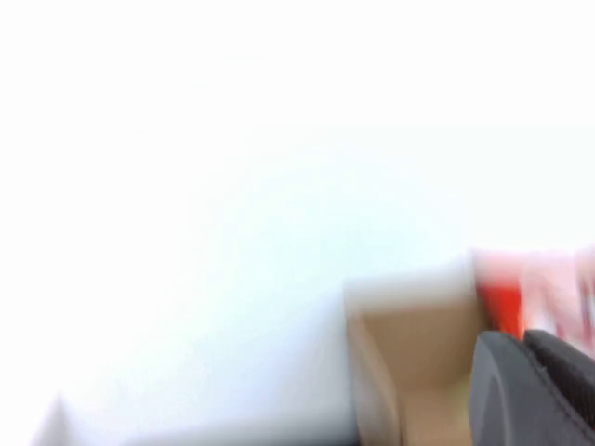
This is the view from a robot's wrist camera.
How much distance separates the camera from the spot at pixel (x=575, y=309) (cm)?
That's 56.2 centimeters.

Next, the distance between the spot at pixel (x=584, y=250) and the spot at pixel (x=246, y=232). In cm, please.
That's roughly 38.8 centimeters.

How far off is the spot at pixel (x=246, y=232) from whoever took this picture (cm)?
Around 59.1 centimeters.

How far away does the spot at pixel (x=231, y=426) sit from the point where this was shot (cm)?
Roughly 64.7 centimeters from the viewpoint.

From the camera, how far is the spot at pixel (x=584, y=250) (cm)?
Somewhere near 64.9 centimeters.

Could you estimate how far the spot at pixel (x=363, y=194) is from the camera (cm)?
About 59.7 centimeters from the camera.

